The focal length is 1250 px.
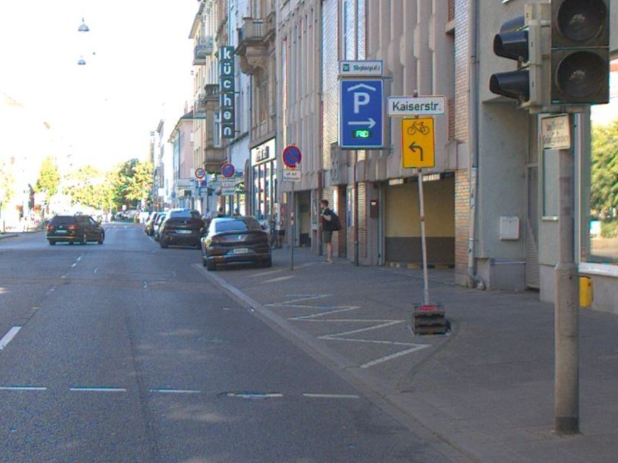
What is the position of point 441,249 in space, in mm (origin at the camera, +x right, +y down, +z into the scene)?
(3546, 463, 34482)

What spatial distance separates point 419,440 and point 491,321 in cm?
702

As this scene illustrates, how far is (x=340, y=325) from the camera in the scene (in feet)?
58.3

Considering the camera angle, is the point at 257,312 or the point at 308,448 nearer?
the point at 308,448

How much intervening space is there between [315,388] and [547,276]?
874 cm

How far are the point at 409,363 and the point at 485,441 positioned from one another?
4.33 meters

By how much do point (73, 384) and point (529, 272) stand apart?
1300 cm

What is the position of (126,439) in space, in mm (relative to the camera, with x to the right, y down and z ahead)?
(-1261, 1374, 8593)

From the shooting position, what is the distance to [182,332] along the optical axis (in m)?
16.5

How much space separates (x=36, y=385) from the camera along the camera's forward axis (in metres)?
11.0

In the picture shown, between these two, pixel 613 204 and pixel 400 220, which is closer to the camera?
pixel 613 204

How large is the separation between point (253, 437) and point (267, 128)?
46800 millimetres

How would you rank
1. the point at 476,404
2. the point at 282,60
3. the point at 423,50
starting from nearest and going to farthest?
1. the point at 476,404
2. the point at 423,50
3. the point at 282,60

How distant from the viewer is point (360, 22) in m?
34.4

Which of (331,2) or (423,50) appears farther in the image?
(331,2)

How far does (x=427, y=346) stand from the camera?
14781 mm

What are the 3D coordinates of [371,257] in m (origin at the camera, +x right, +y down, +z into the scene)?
(1.65, 0.67, 34.03)

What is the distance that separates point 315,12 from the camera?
41815 mm

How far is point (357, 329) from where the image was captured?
1711 cm

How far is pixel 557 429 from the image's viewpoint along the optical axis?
9.23m

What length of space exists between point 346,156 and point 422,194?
3228 millimetres

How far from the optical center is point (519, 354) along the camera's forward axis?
43.2 ft

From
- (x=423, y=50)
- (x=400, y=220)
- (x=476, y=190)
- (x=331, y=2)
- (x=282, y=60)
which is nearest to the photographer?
(x=476, y=190)
